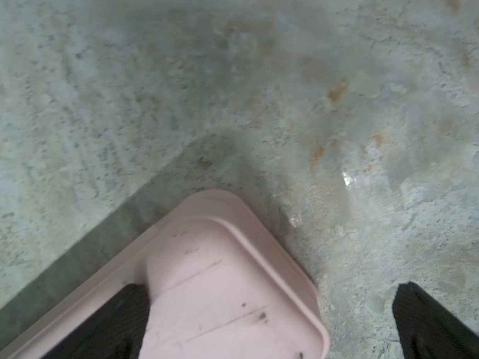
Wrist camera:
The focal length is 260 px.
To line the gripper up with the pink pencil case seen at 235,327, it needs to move 1 centimetre to the left.
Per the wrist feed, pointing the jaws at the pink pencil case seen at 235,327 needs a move down.
